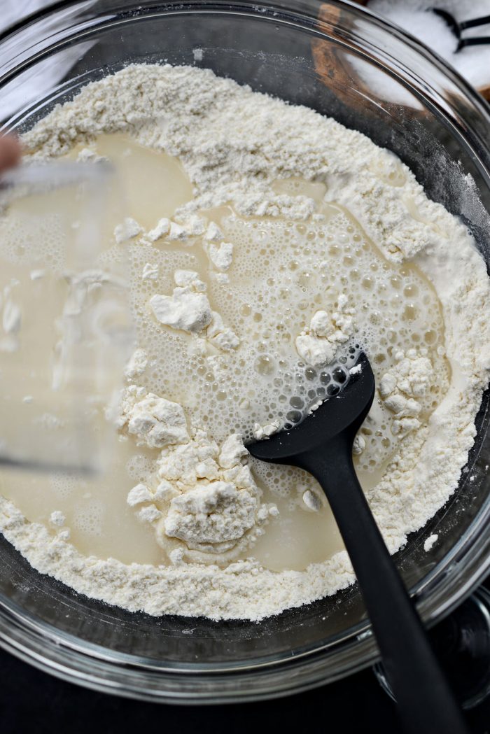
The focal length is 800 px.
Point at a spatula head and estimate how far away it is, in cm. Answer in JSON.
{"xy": [323, 418], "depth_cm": 37.3}
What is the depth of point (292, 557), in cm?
38.9
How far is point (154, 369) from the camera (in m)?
0.388
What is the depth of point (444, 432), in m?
0.388
